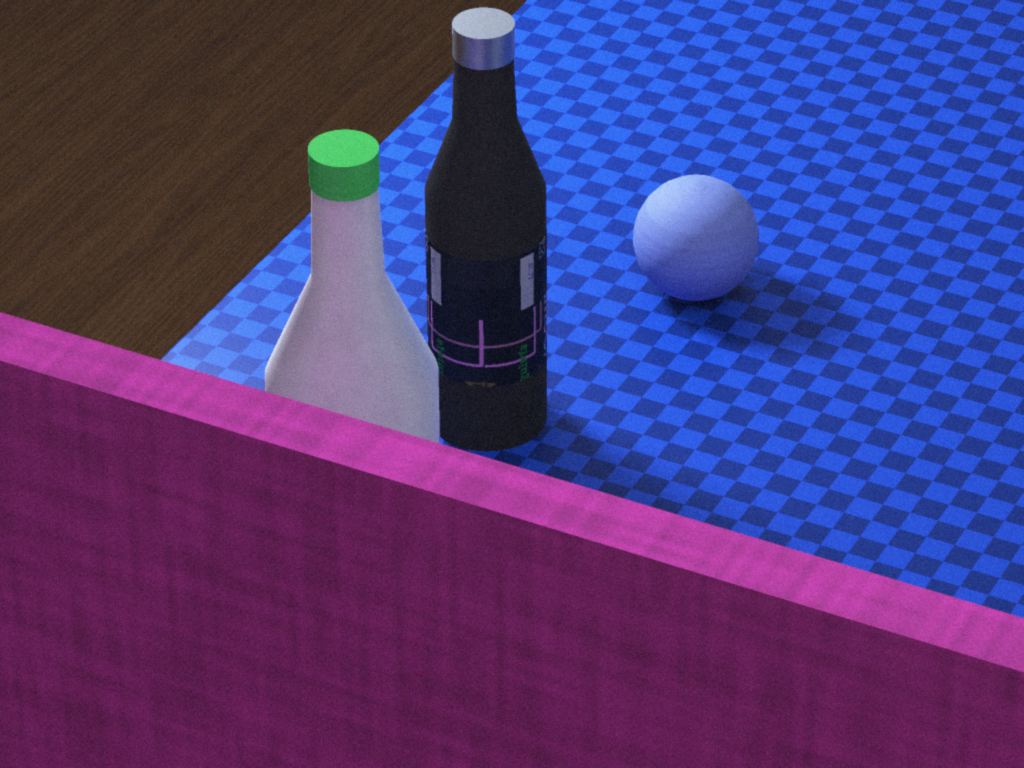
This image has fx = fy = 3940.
the bottle located at (487, 250) camera distance = 1.92 metres
depth order the spot at (739, 635) vs the ball located at (696, 237) - farther = the ball located at (696, 237)
point-to-point distance the spot at (37, 415)–the spot at (518, 231) = 0.84 metres
sensor-to-spot at (827, 61) distance = 2.30 metres
measured distance the ball located at (696, 237) to the bottle located at (487, 250) = 0.17 metres
distance from camera to the spot at (37, 415) = 1.09 metres
the spot at (602, 41) vs the spot at (518, 231) closest = the spot at (518, 231)
